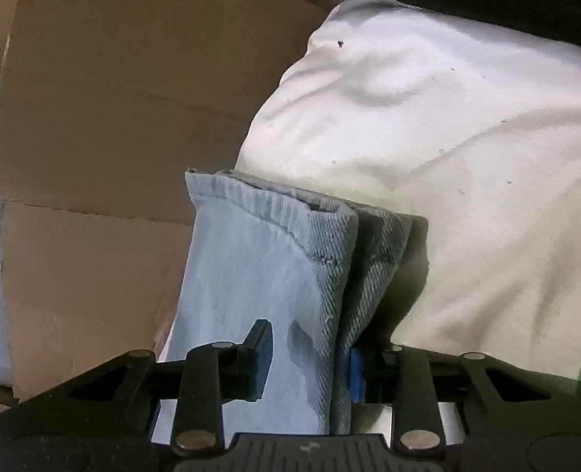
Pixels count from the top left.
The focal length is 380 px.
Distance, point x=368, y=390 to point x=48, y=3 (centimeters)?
27.6 centimeters
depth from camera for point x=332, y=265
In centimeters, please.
11.3 centimeters
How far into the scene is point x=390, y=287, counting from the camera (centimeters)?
11.7 centimeters
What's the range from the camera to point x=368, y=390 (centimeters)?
9.1 centimeters
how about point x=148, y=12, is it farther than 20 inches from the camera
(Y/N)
N
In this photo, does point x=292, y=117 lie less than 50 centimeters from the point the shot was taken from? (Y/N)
Y
